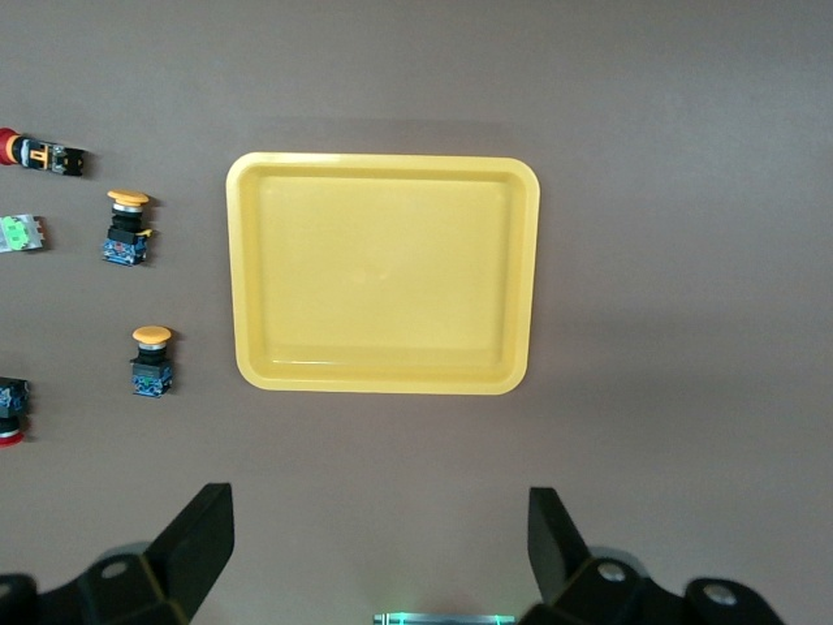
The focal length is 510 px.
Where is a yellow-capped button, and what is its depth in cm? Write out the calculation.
Pixel: (149, 335)
Edges: (133, 335), (171, 335)
Apparent size = 171 - 133 = 38 px
Physical size ~ 4.1 cm
Depth = focal length * physical size / apparent size = 510 * 4.1 / 38 = 55.0 cm
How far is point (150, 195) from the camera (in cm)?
56.5
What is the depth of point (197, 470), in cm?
64.1
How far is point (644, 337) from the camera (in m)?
0.599
